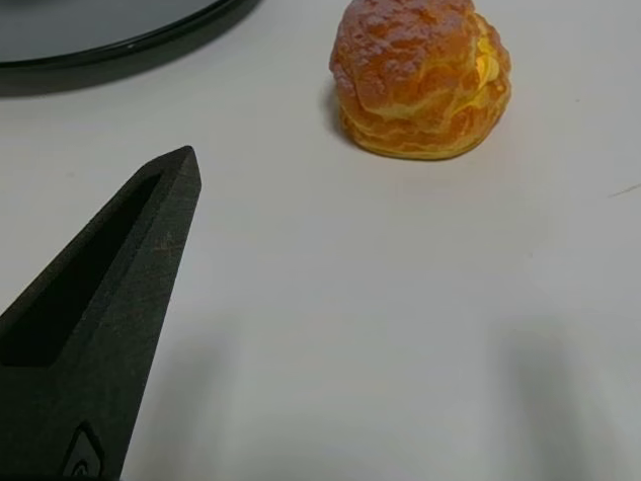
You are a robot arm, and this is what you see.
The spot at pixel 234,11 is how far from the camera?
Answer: In this image, the depth of the spot at pixel 234,11 is roughly 15.3 in.
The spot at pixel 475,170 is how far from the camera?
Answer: In this image, the depth of the spot at pixel 475,170 is roughly 10.9 in.
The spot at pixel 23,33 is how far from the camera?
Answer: In this image, the depth of the spot at pixel 23,33 is roughly 15.0 in.
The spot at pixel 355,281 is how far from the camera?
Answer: In this image, the depth of the spot at pixel 355,281 is roughly 9.7 in.
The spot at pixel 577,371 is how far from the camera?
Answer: In this image, the depth of the spot at pixel 577,371 is roughly 8.3 in.
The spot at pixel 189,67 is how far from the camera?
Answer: In this image, the depth of the spot at pixel 189,67 is roughly 14.0 in.
